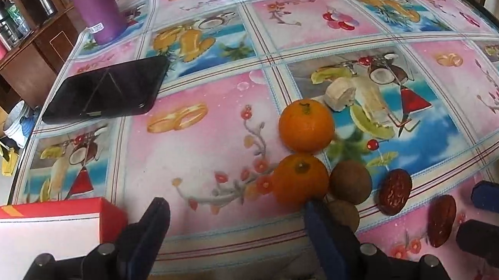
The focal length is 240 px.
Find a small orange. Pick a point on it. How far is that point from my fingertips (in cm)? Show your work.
Where the fingertips would meet: pixel (235, 200), depth ≈ 13.1 cm
Small orange: pixel (307, 123), depth ≈ 13.2 cm
Ahead = object depth - fingertip depth = 13.2 - 13.1 = 0.1 cm
Right of the fingertips ≈ 4.1 cm
Down from the fingertips ≈ -4.4 cm
Distance = sqrt(ahead^2 + right^2 + down^2) = sqrt(0.1^2 + 4.1^2 + (-4.4)^2) = 6.0 cm
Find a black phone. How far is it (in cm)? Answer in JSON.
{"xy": [127, 88], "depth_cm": 21.5}
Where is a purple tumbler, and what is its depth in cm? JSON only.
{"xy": [99, 6], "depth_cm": 28.0}
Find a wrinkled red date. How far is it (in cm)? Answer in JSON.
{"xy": [394, 190], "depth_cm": 11.0}
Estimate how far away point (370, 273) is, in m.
0.06
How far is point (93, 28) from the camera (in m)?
0.30
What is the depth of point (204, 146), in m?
0.17
